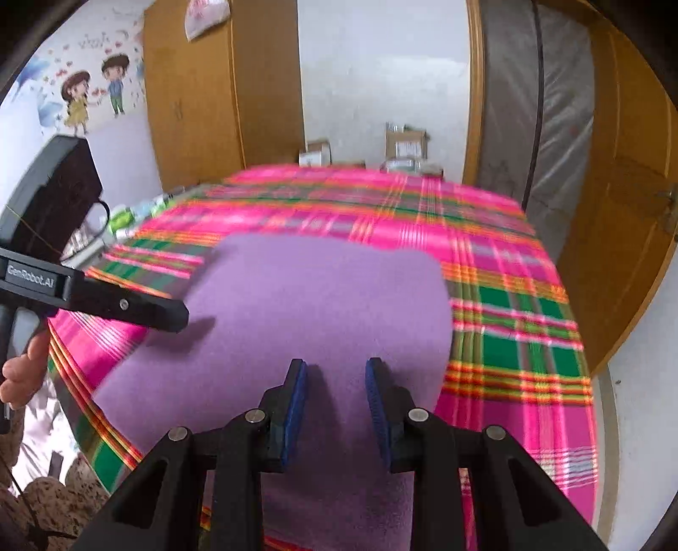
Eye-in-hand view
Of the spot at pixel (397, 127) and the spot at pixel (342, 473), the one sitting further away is the spot at pixel (397, 127).
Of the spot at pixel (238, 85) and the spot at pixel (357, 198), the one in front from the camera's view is the spot at pixel (357, 198).
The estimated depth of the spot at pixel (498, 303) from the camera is 23.5 centimeters.
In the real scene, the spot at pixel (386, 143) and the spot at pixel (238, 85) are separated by 76.9 centimeters, point to point.
